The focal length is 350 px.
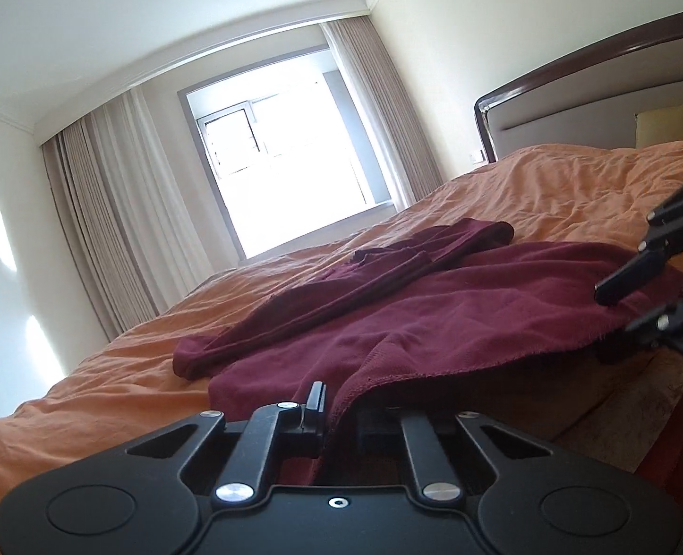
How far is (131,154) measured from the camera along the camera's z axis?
2477 millimetres

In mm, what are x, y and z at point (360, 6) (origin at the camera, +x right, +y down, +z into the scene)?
(179, -2537, 2575)

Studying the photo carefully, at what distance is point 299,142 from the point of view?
11.594 feet

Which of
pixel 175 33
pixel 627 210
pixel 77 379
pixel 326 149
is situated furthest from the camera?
pixel 326 149

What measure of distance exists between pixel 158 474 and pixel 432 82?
9.757 feet

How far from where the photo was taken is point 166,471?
59 mm

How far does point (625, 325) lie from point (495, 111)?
6.701 ft

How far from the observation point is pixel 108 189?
8.075 ft

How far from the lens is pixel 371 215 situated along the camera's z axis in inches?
123.29

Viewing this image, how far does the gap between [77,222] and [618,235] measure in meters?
3.324

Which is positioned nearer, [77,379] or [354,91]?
[77,379]

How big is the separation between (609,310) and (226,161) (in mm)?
3713

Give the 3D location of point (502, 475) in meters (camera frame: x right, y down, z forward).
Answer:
(0.034, 0.040, 0.059)

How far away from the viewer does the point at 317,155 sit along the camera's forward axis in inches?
140.88

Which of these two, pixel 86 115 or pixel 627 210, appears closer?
pixel 627 210

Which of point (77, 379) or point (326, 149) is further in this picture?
point (326, 149)

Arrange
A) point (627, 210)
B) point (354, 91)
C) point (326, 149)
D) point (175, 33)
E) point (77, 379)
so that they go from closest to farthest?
1. point (627, 210)
2. point (77, 379)
3. point (175, 33)
4. point (354, 91)
5. point (326, 149)

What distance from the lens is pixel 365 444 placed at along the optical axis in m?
0.090

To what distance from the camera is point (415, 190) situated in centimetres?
299.3

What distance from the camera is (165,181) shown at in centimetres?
257.3

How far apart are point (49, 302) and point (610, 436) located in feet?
9.133

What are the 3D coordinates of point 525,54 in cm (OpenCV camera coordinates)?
(98.4, -122.6, 143.2)

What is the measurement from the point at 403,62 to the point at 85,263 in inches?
127.34
